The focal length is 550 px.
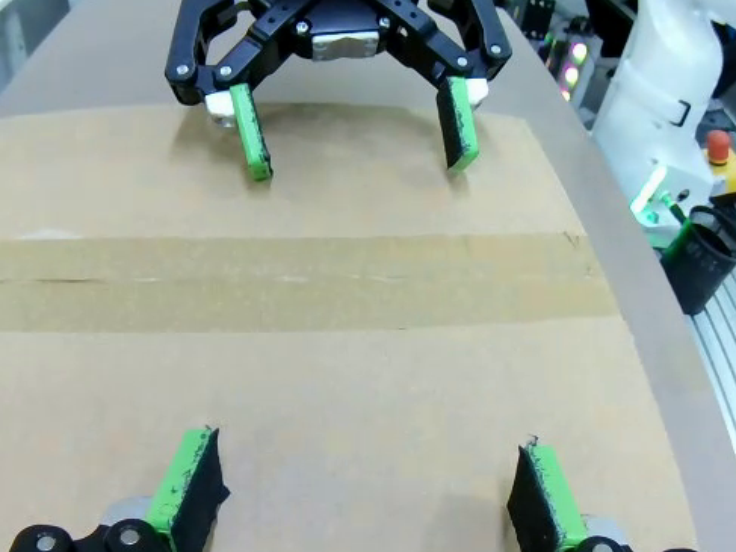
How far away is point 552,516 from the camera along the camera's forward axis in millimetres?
104

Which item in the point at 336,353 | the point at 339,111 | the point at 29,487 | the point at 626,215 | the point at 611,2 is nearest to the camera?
the point at 29,487

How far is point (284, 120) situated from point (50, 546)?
0.750 ft

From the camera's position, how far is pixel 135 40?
21.10 inches

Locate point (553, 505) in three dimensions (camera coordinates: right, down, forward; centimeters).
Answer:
(4.1, 4.9, 10.7)

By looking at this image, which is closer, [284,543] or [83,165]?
[284,543]

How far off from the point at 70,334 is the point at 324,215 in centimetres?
10.7

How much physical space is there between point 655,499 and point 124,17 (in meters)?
0.70

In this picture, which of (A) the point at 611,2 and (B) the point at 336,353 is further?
(A) the point at 611,2

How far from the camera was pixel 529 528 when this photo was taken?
0.12 metres

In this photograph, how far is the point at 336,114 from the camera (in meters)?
0.28

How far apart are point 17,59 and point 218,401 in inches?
41.40

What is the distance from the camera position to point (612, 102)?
593 millimetres

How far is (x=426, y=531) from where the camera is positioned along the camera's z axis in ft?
0.44

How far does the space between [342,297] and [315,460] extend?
0.198ft

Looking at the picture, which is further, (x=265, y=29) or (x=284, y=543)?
(x=265, y=29)

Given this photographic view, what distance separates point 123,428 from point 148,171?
0.12 m

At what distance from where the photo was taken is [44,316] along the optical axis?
0.544 feet

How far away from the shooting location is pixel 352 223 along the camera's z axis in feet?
0.71

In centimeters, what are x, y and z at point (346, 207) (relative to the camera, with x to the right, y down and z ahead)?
(-0.8, -2.8, 22.4)

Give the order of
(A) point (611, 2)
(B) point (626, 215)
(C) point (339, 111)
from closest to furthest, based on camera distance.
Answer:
(C) point (339, 111) < (B) point (626, 215) < (A) point (611, 2)

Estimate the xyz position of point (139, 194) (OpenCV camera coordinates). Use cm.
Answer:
(-9.4, -3.5, 21.4)

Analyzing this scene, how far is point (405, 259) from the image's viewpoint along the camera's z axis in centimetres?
20.2
